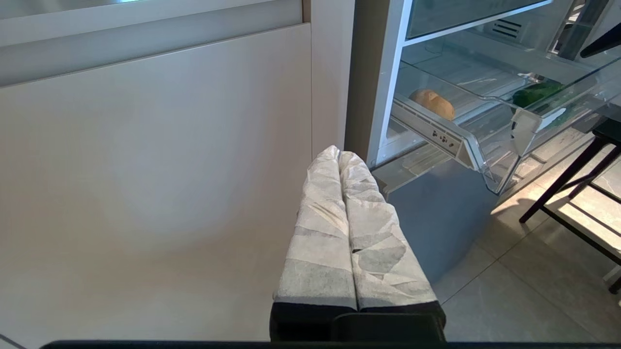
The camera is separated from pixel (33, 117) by 291 mm.
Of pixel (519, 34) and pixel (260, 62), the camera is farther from pixel (519, 34).
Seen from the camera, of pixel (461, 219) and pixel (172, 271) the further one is pixel (461, 219).
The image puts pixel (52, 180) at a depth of 333 mm.
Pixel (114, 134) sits 339 mm from the camera.
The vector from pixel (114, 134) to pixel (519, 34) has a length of 910 mm.
